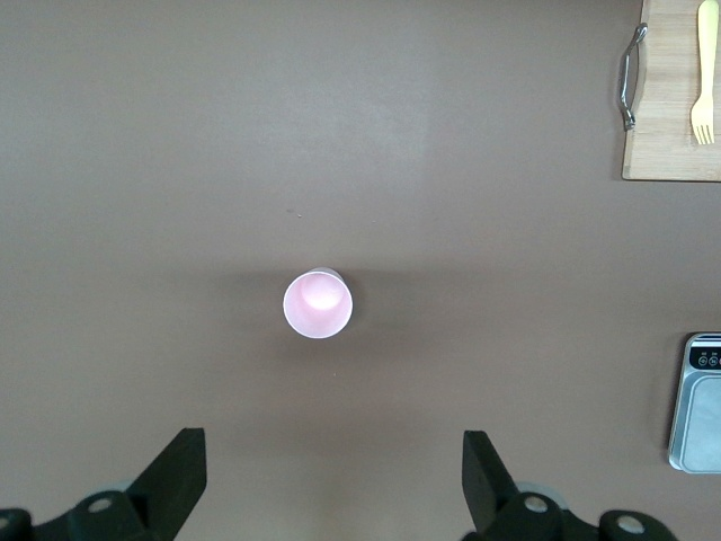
Find the left/right offset of the pink cup relative to the tips of the gripper. (Unit: cm) Use signs: + is left.
Answer:
4.9
What's the forward offset of the pink cup from the fingertips along the tool axis? (Unit: cm)
Answer:
40.1
